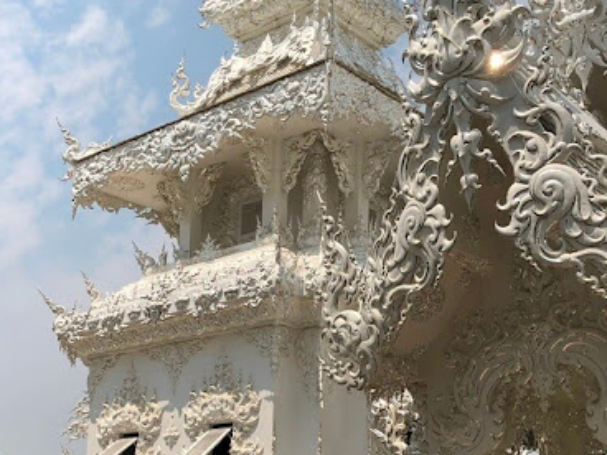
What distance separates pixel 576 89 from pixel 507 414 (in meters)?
2.25

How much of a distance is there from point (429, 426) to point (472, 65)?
2.44 metres

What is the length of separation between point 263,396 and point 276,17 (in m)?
6.34

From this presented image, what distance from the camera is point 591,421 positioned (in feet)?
19.3

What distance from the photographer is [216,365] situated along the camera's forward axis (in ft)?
43.8

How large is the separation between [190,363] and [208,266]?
1.32m

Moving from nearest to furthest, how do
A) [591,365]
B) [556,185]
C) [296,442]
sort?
1. [556,185]
2. [591,365]
3. [296,442]

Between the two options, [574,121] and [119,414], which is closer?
[574,121]

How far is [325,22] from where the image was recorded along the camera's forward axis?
49.5 ft

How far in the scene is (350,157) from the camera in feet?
46.9

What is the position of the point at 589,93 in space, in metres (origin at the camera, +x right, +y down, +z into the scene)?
(1.67, -0.79, 6.31)

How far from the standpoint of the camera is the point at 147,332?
14.1 meters

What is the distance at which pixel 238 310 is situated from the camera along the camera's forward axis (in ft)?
42.6

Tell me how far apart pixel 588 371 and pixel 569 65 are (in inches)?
69.4

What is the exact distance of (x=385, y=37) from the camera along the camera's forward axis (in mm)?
16740

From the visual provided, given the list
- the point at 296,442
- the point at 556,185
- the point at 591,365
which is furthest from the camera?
the point at 296,442

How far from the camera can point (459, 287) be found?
681cm

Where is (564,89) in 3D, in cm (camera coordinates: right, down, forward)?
(141, -75, 583)

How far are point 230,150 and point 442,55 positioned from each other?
9286 mm

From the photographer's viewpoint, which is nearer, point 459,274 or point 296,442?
point 459,274

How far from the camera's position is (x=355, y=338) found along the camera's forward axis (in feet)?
19.7

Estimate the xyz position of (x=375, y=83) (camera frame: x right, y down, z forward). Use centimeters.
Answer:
(93, -187, 1379)

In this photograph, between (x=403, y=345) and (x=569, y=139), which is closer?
(x=569, y=139)
